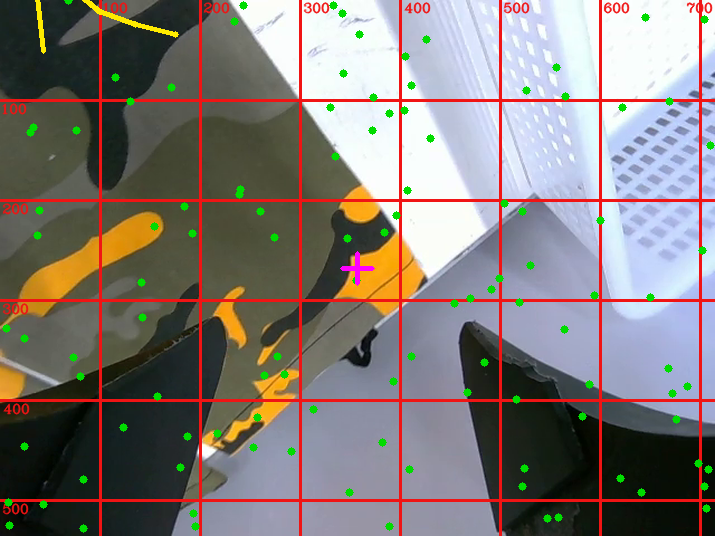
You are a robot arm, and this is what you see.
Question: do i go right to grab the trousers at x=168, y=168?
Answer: no

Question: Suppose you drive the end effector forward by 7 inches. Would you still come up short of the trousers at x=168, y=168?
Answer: no

